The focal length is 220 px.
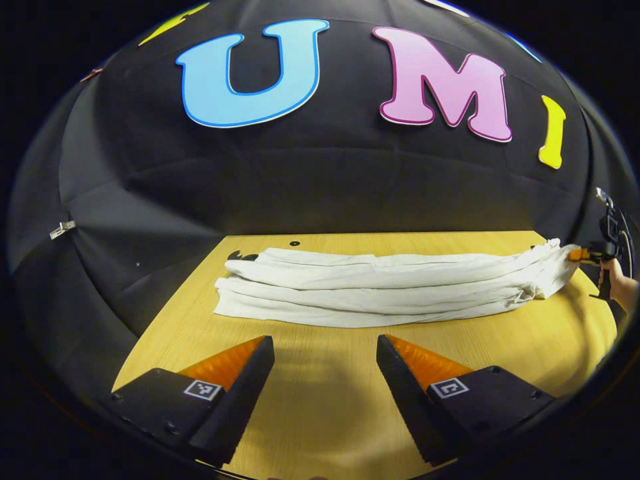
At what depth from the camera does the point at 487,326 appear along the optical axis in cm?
25.1

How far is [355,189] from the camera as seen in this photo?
0.463m

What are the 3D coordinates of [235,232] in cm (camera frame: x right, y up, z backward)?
(-25.1, 2.7, -59.5)

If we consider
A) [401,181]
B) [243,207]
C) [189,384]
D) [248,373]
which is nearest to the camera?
[189,384]

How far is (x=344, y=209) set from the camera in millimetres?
512

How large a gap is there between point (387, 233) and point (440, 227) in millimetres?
159

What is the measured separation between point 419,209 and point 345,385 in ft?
1.524

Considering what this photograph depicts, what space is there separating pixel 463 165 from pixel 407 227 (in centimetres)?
24.3

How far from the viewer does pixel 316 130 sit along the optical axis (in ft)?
1.185

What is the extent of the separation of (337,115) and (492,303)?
0.498 metres

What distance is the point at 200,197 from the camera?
488mm

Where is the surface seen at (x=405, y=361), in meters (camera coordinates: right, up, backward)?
(0.052, -0.084, -0.103)

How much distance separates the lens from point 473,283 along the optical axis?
0.343 metres

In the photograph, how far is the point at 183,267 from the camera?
23.45 inches

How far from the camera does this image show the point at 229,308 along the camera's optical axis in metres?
0.349

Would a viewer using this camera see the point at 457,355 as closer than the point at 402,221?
Yes

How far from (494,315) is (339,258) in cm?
36.5

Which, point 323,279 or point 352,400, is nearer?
point 352,400

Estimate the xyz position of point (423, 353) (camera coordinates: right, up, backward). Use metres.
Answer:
(0.067, -0.082, -0.107)

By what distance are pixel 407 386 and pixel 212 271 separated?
1.618 feet

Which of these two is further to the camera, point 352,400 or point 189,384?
point 352,400

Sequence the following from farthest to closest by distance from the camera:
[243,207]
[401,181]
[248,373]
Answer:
[243,207]
[401,181]
[248,373]

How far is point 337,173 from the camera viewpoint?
435 millimetres
